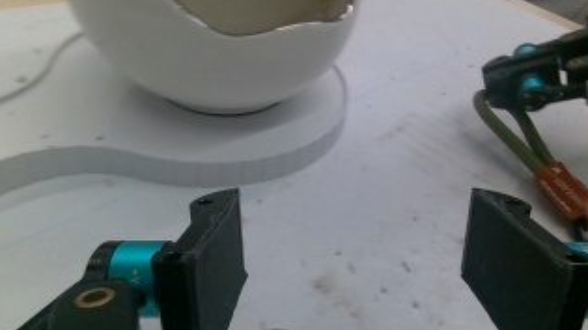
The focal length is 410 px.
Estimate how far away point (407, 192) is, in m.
0.219
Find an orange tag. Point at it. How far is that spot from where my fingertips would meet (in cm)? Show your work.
Where the fingertips would meet: at (354, 241), depth ≈ 11.4 cm
Orange tag: at (568, 192), depth ≈ 21.6 cm
Ahead = object depth - fingertip depth = 21.6 - 11.4 = 10.2 cm
Right of the fingertips ≈ 12.4 cm
Down from the fingertips ≈ -1.9 cm
Straight-line distance = √(ahead² + right² + down²) = √(10.2² + 12.4² + (-1.9)²) = 16.2 cm
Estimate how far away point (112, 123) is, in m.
0.194
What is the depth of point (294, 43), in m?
0.171
